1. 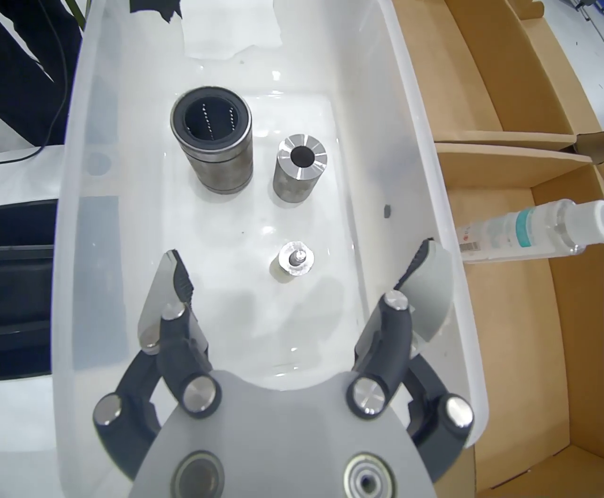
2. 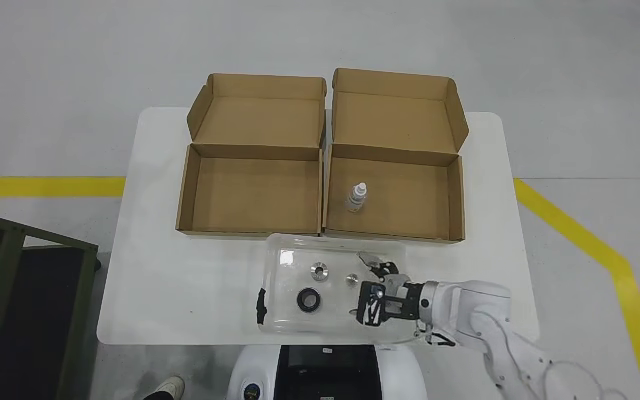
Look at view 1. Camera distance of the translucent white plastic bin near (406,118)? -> 13.7 centimetres
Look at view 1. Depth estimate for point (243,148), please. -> 14.8 centimetres
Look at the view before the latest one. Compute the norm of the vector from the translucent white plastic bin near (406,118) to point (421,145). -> 2.2 centimetres
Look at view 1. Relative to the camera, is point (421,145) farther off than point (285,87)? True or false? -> false
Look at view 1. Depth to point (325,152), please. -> 16.7 centimetres
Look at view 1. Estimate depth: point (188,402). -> 5.3 centimetres
